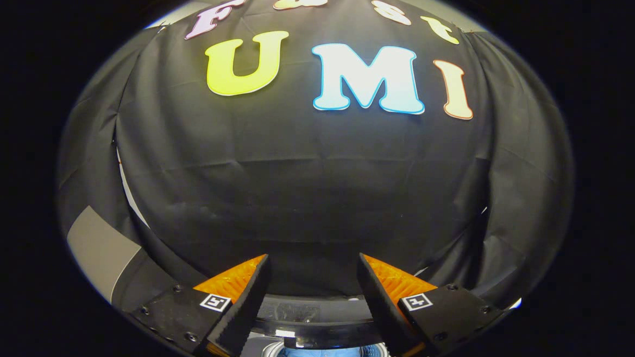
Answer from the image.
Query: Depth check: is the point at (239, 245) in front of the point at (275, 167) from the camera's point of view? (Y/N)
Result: N
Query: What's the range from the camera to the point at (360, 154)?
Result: Around 54.6 centimeters
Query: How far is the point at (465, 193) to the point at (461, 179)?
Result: Around 9.4 centimeters
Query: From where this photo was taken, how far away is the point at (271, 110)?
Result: Around 51.9 centimeters
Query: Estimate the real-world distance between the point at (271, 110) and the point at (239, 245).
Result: Around 64.2 centimeters
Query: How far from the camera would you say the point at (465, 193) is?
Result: Around 59.9 centimeters
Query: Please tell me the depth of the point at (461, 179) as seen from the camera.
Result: Around 57.5 centimeters
